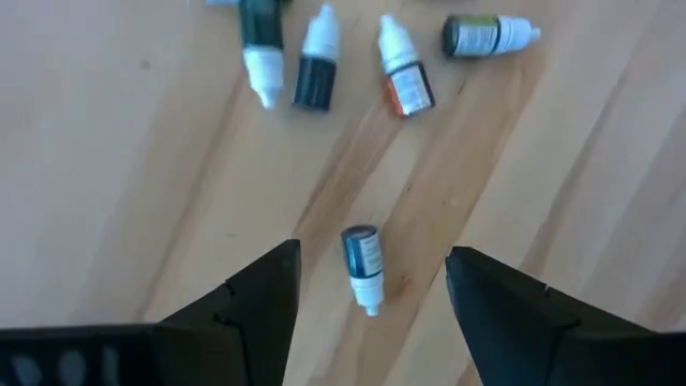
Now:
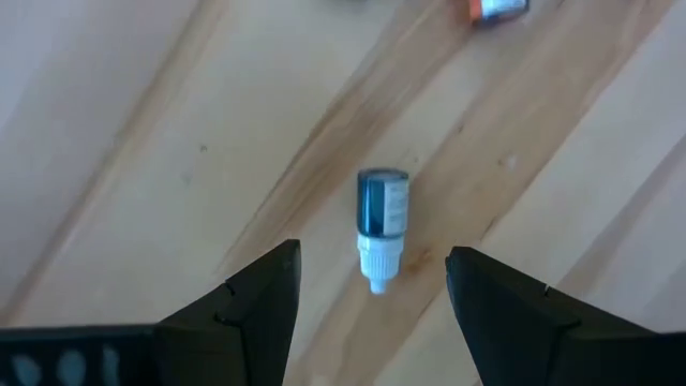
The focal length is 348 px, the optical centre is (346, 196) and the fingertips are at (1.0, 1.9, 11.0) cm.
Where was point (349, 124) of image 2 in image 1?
[330, 198]
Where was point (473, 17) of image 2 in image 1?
[399, 115]
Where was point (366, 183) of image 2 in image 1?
[347, 241]
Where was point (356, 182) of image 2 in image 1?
[341, 240]
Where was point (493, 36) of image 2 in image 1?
[419, 121]
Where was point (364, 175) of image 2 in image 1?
[345, 235]
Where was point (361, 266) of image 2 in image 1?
[357, 298]
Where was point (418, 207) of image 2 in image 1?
[390, 247]
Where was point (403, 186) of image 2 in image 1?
[373, 238]
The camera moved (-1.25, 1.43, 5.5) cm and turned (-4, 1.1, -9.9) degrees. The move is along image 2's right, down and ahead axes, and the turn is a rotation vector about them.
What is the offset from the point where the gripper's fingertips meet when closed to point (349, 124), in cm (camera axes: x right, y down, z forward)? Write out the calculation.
In image 1: (330, 198)
Lens distortion: small
Corrected for the turn = (330, 198) rotated by (4, -1.1, 9.9) degrees = (325, 170)
Shift in y = 170 − 124 = 46 px
Pixels from centre = 170 − 196 = -26 px
Depth = (focal length × move down − pixels from centre × move ahead) ÷ shift = (348 × 1.43 − (-26) × 5.5) ÷ 46 = (497.64 − (-143)) ÷ 46 = 640.64 ÷ 46 = 13.9 cm
Right of the camera = (x − centre x) × depth ÷ focal length = (349 − 346) × 13.9 ÷ 348 = 0.1 cm
Down from the camera = (y − centre y) × depth ÷ focal length = (124 − 196) × 13.9 ÷ 348 = -2.9 cm
Offset = (right, down, depth) − fingertips = (0.1, -2.9, 13.9) − (1.0, 1.9, 11.0) = (-0.9, -4.8, 2.9) cm
Is that point where the fingertips would close? no
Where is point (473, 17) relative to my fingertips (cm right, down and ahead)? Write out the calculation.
In image 1: (399, 115)
Lens distortion: small
Corrected for the turn = (399, 115) rotated by (4, -1.1, 9.9) degrees = (409, 99)
Shift in y = 99 − 17 = 82 px
Pixels from centre = 99 − 196 = -97 px
Depth = (focal length × move down − pixels from centre × move ahead) ÷ shift = (348 × 1.43 − (-97) × 5.5) ÷ 82 = (497.64 − (-533.5)) ÷ 82 = 1031.14 ÷ 82 = 12.6 cm
Right of the camera = (x − centre x) × depth ÷ focal length = (473 − 346) × 12.6 ÷ 348 = 4.6 cm
Down from the camera = (y − centre y) × depth ÷ focal length = (17 − 196) × 12.6 ÷ 348 = -6.5 cm
Offset = (right, down, depth) − fingertips = (4.6, -6.5, 12.6) − (1.0, 1.9, 11.0) = (3.6, -8.4, 1.6) cm
Is that point where the fingertips would close? no
